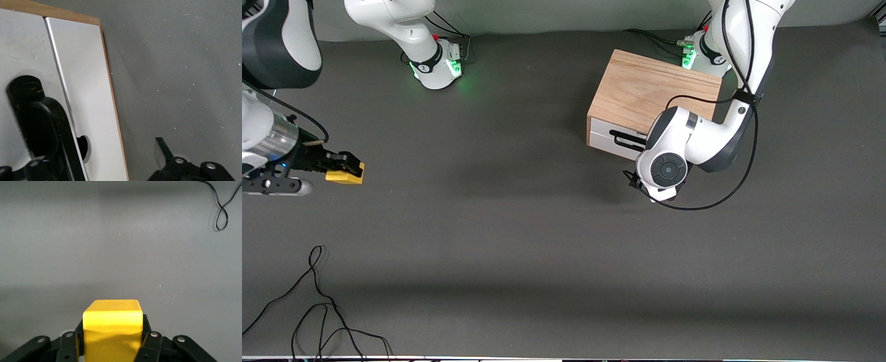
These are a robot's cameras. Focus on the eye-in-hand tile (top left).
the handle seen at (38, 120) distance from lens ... 5.0 in.
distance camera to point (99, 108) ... 8.7 in.
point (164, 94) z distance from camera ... 9.4 in.
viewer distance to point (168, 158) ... 4.5 in.
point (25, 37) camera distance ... 5.0 in.
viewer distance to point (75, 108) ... 6.9 in.
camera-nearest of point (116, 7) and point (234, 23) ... Point (234, 23).
